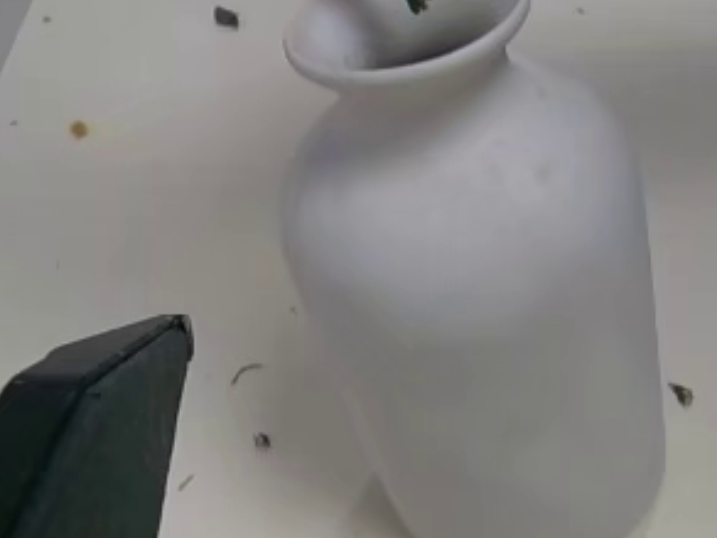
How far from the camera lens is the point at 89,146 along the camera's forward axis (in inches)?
17.67

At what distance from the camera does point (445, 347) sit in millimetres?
179

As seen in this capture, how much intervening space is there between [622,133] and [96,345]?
131 millimetres

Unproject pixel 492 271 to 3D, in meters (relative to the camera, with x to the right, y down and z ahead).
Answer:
(0.024, 0.001, 0.170)

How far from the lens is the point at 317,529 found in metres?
0.258

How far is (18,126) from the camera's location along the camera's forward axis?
482mm

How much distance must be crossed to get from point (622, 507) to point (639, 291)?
2.25 inches

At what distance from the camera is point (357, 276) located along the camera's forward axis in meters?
0.178

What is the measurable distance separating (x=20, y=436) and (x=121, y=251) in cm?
31.3

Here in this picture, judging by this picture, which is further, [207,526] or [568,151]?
[207,526]

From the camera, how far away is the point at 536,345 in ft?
0.590

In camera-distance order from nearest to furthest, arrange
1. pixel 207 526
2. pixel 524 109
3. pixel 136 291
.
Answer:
1. pixel 524 109
2. pixel 207 526
3. pixel 136 291

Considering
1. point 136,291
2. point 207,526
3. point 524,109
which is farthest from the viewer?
point 136,291

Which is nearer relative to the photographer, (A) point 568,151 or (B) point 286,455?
(A) point 568,151

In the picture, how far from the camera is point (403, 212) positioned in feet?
0.557

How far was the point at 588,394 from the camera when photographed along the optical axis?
193 mm

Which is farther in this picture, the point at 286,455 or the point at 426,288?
the point at 286,455

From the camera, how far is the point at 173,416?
9.8 centimetres

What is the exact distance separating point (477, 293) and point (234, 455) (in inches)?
5.37

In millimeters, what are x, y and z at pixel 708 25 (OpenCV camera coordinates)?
(144, -100, 391)

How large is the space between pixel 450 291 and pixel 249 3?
38.4 centimetres

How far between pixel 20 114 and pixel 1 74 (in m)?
0.056

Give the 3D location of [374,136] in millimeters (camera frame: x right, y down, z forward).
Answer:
(3, -23, 172)
